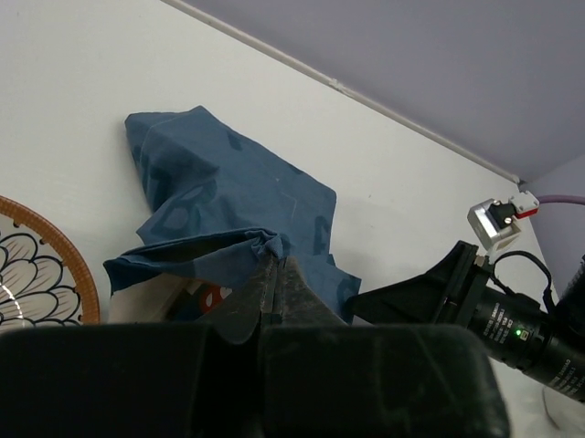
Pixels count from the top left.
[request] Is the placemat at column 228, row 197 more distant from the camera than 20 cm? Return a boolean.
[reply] True
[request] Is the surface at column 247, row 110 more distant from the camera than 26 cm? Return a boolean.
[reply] True
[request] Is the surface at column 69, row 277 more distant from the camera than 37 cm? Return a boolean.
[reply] False
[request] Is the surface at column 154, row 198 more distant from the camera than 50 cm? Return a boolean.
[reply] False
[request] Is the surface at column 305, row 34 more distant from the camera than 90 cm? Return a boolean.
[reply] False
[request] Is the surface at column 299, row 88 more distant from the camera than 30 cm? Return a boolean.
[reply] True
